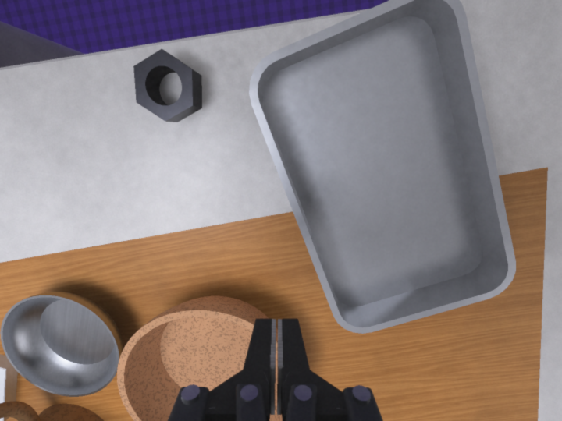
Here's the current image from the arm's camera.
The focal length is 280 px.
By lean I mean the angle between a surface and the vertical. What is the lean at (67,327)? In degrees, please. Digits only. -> 90
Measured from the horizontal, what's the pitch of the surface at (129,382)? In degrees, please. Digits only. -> 81
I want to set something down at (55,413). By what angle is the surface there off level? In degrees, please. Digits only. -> 86
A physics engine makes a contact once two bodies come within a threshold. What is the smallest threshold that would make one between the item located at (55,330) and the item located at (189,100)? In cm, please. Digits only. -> 13.4
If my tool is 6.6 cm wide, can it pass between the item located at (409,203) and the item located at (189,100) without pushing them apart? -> no
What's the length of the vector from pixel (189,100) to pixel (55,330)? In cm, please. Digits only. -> 20.2
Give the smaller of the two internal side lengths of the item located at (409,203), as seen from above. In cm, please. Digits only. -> 10.0
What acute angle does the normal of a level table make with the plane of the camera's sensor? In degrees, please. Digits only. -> 75
